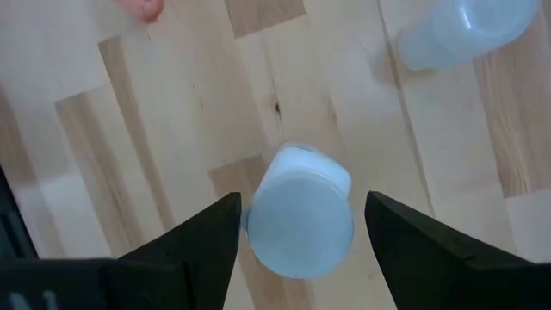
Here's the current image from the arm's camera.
If the robot clears objects from right to left in the image, which does it pick first, the pale bottle at pixel (x=455, y=34) or the white cap at pixel (x=300, y=211)?
1. the pale bottle
2. the white cap

1

After mirroring the image top-to-bottom, is the pale bottle at pixel (x=455, y=34) on the right or left side?
1. left
2. right

2

